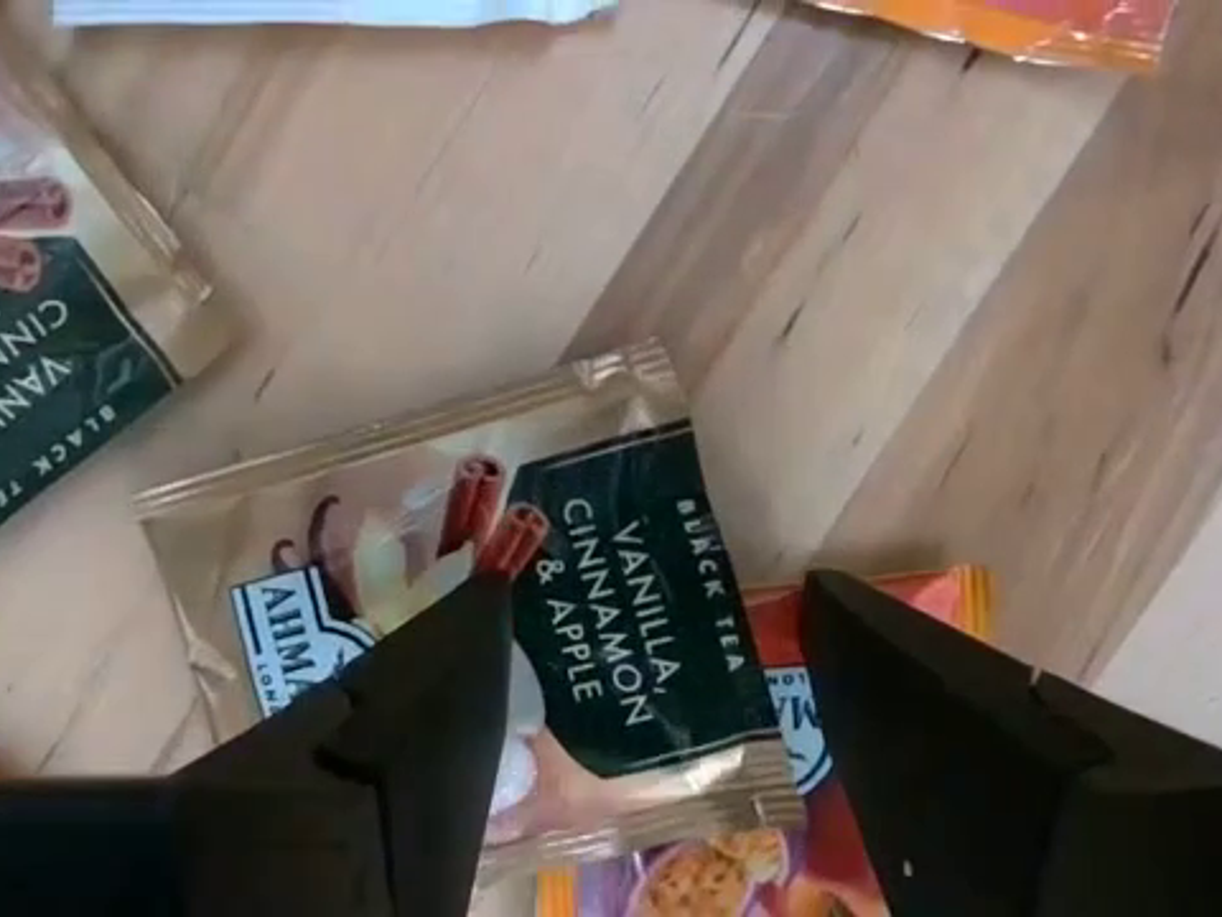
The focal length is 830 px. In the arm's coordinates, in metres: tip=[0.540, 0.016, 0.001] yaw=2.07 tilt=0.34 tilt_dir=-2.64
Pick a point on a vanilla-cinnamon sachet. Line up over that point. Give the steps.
Vanilla-cinnamon sachet: pixel (525, 612)
Where the gripper would land: (667, 604)
Error right in the image ≈ -0.019 m
Error up in the image ≈ -0.001 m
Image right, in the arm's axes = (cos(yaw), sin(yaw)) = (cos(2.07), sin(2.07)) = (-0.479, 0.878)
Image up, in the arm's axes = (-sin(yaw), cos(yaw)) = (-0.878, -0.479)
Move = error right × image right + error up × image up = -0.019 × (-0.479, 0.878) + (-0.001) × (-0.878, -0.479) = (0.010, -0.016) m
Target = tip + move = (0.540, 0.016) + (0.010, -0.016) = (0.550, 0.000) m
Length of the move = √(0.010² + (-0.016)²) = 0.019 m
Lined up already (within 0.02 m)? 0.019 < 0.02, so yes
